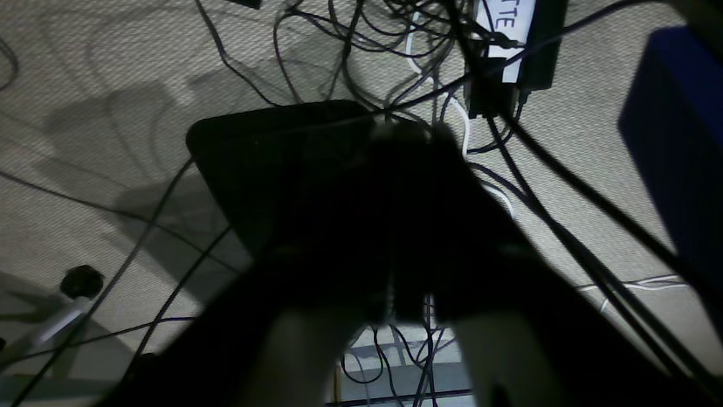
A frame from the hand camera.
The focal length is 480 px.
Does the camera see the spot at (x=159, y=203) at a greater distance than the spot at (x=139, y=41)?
yep

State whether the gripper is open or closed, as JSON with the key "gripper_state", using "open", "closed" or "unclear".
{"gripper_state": "unclear"}

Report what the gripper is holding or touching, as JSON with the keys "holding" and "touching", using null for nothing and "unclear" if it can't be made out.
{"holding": "unclear", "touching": "unclear"}

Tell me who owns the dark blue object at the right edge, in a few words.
Can't tell from the photo.

